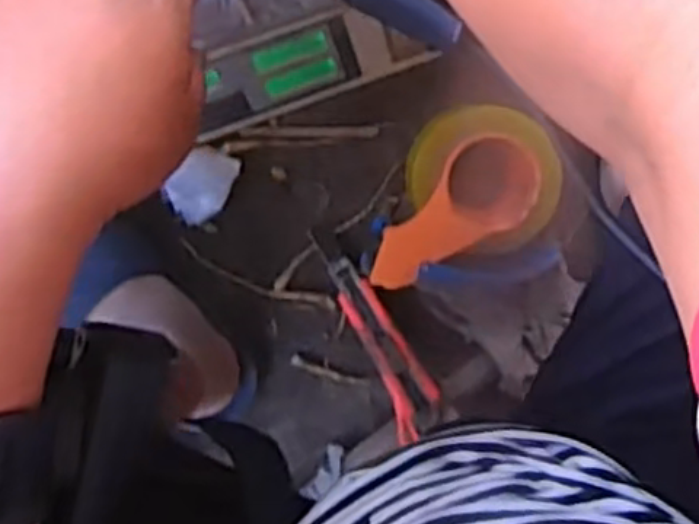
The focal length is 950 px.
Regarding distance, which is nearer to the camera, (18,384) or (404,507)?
(18,384)

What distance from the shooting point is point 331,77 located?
74.7 centimetres

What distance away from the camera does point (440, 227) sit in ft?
2.455

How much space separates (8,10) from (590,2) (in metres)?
0.197

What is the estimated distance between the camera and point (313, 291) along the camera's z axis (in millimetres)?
813

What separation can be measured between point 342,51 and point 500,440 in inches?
14.13

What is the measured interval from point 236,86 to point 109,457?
0.436m

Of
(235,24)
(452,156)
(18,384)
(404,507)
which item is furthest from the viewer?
(452,156)

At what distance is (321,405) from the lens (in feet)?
2.759

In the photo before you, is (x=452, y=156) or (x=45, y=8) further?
(x=452, y=156)

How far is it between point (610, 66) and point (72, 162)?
6.23 inches

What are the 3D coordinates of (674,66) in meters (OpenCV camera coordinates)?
(0.078, -0.047, 0.218)

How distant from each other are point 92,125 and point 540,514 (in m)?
0.264

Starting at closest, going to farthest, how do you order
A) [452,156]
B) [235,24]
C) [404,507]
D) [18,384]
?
[18,384]
[404,507]
[235,24]
[452,156]

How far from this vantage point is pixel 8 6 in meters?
0.323

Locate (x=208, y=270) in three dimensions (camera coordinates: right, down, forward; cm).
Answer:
(-11.2, 0.4, 79.4)

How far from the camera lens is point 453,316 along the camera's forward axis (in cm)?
81.8

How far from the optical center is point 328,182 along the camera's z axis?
0.790 metres

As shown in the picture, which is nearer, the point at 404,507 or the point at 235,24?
the point at 404,507

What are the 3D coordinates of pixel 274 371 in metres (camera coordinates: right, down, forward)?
(-0.060, 0.089, 0.823)

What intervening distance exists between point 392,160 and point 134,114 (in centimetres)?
49.6

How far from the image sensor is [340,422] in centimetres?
84.4

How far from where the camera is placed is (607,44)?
23.3 cm
